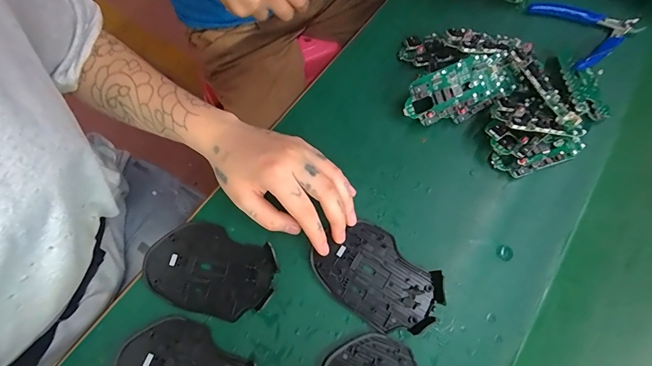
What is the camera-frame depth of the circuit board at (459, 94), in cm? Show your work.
Opposite edges: (404, 114), (509, 70)
Physical size across the line of sight ≈ 11.8 cm
Size in pixels = √((509 - 404)² + (114 - 70)²) = 114 px
Focal length ≈ 340 px
Distance = focal length × physical size / size in pixels = 340 × 11.8 / 114 = 35.2 cm
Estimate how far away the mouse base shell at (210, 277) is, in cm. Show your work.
Opposite edges: (148, 250), (273, 292)
Physical size across the line of sight ≈ 11.6 cm
Size in pixels = √((273 - 148)² + (292 - 250)²) = 132 px
Distance = focal length × physical size / size in pixels = 340 × 11.6 / 132 = 29.9 cm
